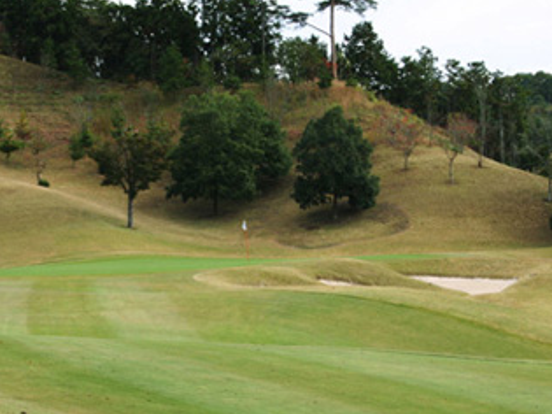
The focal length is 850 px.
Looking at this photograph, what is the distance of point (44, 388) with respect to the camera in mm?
15369

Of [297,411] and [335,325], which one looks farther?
[335,325]

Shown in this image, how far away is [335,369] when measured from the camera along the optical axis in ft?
61.4

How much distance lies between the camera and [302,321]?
90.9 ft

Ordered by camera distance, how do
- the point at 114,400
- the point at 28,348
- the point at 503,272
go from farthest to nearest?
the point at 503,272, the point at 28,348, the point at 114,400

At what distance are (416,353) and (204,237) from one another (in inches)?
2113

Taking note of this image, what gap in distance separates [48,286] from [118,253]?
23.9m

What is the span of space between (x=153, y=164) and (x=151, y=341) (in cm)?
5117

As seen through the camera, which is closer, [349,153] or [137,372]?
[137,372]

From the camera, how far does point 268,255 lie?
223ft

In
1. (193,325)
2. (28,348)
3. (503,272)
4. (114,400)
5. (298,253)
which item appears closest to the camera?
(114,400)

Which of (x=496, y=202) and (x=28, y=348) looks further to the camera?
(x=496, y=202)

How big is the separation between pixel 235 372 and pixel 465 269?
36542mm

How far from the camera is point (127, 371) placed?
1717 cm

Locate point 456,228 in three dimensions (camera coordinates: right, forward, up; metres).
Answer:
(15.55, 74.00, -1.92)

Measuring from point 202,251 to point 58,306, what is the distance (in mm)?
37265

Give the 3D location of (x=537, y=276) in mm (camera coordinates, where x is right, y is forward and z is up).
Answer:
(14652, 48117, -3906)

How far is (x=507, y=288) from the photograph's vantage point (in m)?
46.0

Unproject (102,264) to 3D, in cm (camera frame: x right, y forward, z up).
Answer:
(-1019, 4977, -335)

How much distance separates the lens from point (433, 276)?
2021 inches

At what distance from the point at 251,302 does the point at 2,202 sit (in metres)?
46.4

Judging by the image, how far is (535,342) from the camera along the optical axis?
1053 inches

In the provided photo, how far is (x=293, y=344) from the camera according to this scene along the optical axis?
24676mm
